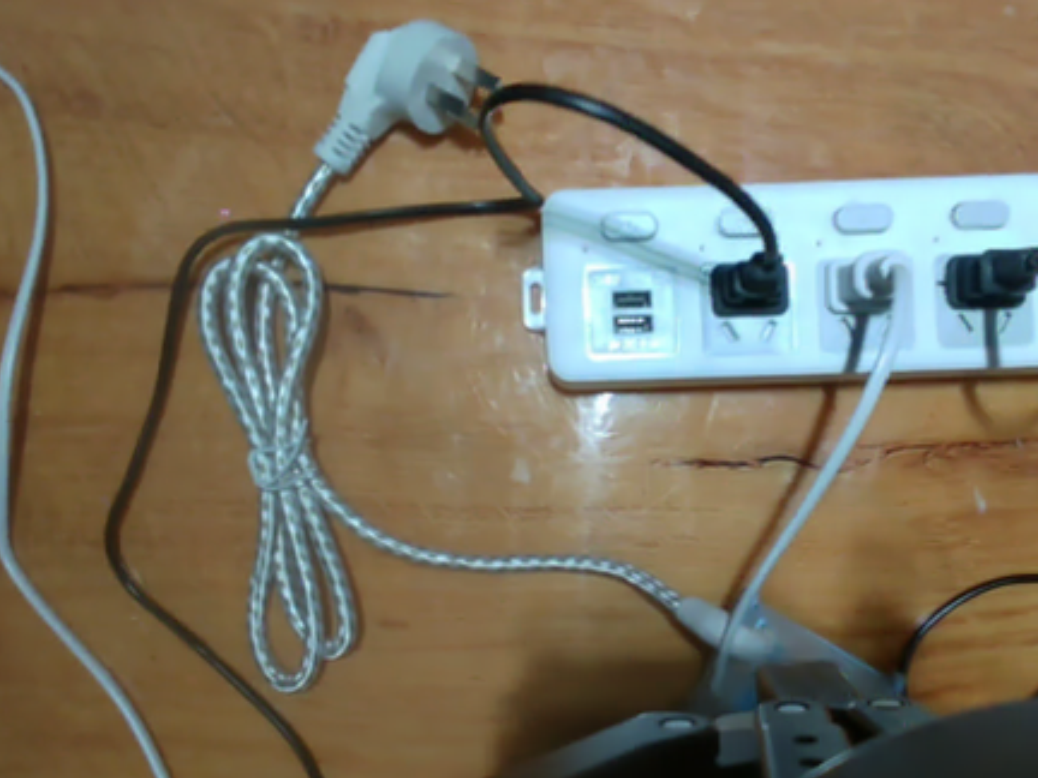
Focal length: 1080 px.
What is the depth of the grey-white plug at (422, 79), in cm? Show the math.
Physical size ≈ 5.5 cm
Edges: (338, 112), (477, 59)
Size in pixels = √((477 - 338)² + (112 - 59)²) = 149 px
Depth = focal length · physical size / size in pixels = 1080 · 5.5 / 149 = 39.9 cm
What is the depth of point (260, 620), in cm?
40.4
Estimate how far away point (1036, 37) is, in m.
0.428
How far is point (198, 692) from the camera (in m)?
0.408
